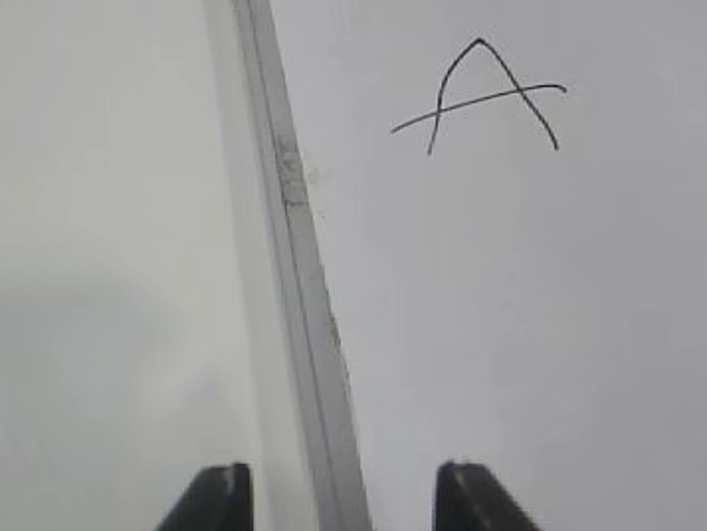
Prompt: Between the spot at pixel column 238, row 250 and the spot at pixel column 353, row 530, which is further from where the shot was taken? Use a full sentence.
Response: Depth comparison of the spot at pixel column 353, row 530 and the spot at pixel column 238, row 250: the farther is the spot at pixel column 238, row 250.

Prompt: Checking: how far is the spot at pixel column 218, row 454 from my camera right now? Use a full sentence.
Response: The spot at pixel column 218, row 454 sits 0.389 m from the camera.

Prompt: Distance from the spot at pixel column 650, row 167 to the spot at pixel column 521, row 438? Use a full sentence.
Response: The actual distance between the spot at pixel column 521, row 438 and the spot at pixel column 650, row 167 is close to 0.180 m.

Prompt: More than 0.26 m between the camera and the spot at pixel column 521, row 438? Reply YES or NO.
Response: YES.

